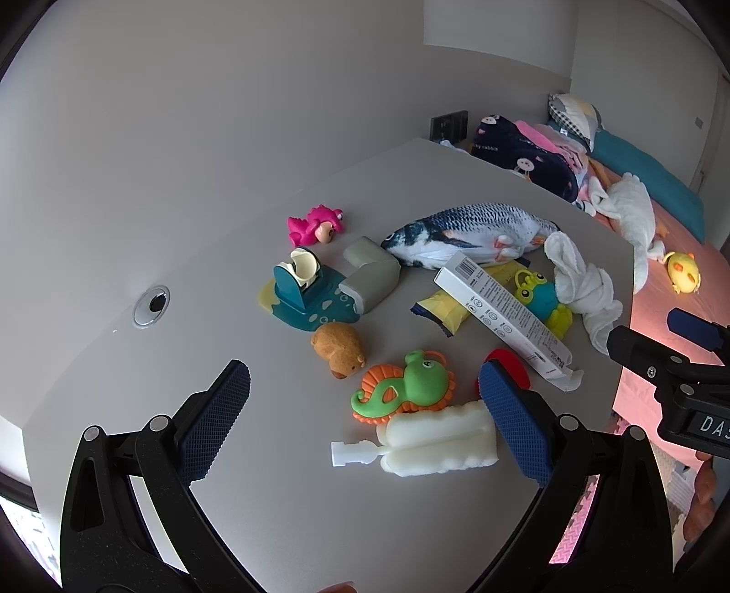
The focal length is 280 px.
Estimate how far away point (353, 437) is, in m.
0.192
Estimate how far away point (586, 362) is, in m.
0.213
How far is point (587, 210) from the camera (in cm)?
73.7
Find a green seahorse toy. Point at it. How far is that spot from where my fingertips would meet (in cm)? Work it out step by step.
Where the fingertips would meet: at (365, 364), depth ≈ 13.1 cm
Green seahorse toy: at (388, 390), depth ≈ 19.1 cm
Forward = object depth - fingertip depth = 19.1 - 13.1 = 6.0 cm
Right of the fingertips ≈ 1.6 cm
Down from the fingertips ≈ 3.5 cm
Distance = √(forward² + right² + down²) = √(6.0² + 1.6² + 3.5²) = 7.1 cm
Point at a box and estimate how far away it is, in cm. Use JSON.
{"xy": [462, 278], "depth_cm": 22.0}
